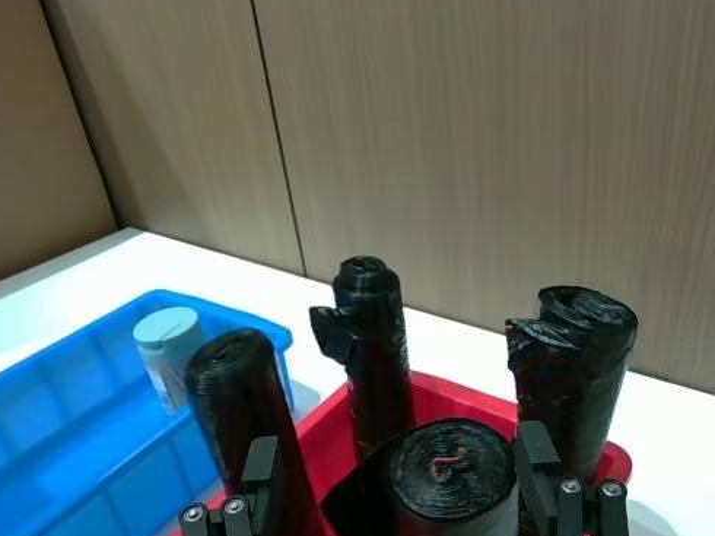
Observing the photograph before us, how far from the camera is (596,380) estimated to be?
0.248m

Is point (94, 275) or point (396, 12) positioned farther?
point (94, 275)

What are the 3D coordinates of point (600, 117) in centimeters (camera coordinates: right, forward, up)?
(17.1, 39.5, 10.6)

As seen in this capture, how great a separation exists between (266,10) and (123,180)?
0.429m

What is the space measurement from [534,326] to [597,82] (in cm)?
21.6

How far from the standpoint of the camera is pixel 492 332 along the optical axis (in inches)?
21.41

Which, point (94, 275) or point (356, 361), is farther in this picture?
point (94, 275)

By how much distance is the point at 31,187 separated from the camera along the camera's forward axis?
2.709 ft

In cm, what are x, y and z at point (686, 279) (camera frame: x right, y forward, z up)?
(24.0, 40.5, -0.9)

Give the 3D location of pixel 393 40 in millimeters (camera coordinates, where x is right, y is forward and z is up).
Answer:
(30, 476, 190)

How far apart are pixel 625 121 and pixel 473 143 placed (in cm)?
12.3

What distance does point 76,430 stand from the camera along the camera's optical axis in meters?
0.487

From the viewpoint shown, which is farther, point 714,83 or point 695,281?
point 695,281

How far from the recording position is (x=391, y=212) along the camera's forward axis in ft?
1.842

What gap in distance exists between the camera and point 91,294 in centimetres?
73.0

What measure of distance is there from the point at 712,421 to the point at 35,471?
20.08 inches

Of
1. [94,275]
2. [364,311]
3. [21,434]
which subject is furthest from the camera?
[94,275]

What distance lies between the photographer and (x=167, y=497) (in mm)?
381

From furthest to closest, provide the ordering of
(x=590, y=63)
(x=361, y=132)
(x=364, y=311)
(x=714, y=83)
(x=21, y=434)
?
(x=361, y=132), (x=21, y=434), (x=590, y=63), (x=714, y=83), (x=364, y=311)

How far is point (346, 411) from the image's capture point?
37.4cm

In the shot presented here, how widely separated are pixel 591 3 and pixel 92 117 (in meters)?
0.720

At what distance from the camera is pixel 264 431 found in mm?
261
